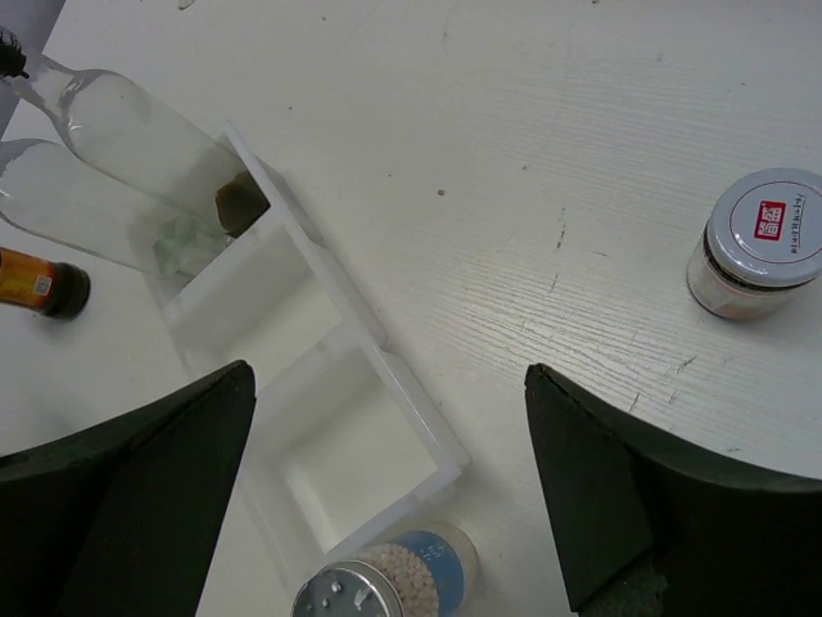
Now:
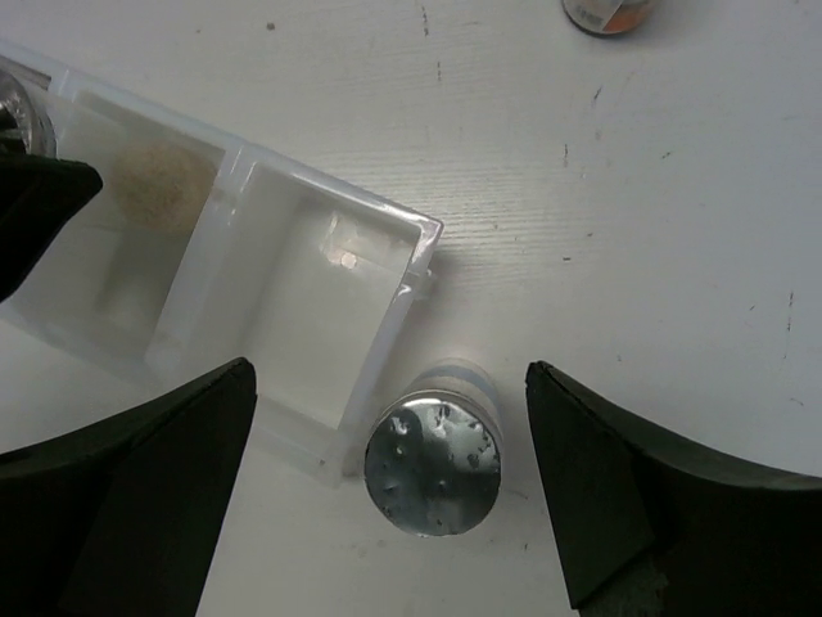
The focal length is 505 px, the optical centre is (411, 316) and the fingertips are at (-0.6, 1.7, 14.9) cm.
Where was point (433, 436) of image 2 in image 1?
[351, 607]
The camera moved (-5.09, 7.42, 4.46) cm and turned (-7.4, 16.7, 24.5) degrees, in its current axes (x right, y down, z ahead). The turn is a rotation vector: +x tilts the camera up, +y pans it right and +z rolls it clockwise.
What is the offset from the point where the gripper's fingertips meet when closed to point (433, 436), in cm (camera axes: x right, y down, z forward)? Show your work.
Same point in image 1: (351, 607)
Lens distortion: small
Corrected for the turn = (351, 607) rotated by (7.4, -16.7, -24.5) degrees = (321, 566)
Shift in y = 566 - 436 = 130 px
Pixels from centre = 566 - 316 = 250 px
Depth = (focal length · move down - pixels from centre · move ahead) / shift = (505 · 7.42 - 250 · 4.46) / 130 = (3747.1 - 1115) / 130 = 2632.1 / 130 = 20.2 cm
Right of the camera = (x - centre x) · depth / focal length = (433 - 411) · 20.2 / 505 = 0.9 cm
Down from the camera = (y - centre y) · depth / focal length = (436 - 316) · 20.2 / 505 = 4.8 cm
From the fingertips = (right, down, depth) - fingertips = (0.9, 4.8, 20.2) - (-0.6, 1.7, 14.9) = (1.5, 3.1, 5.3) cm
Between the fingers? no
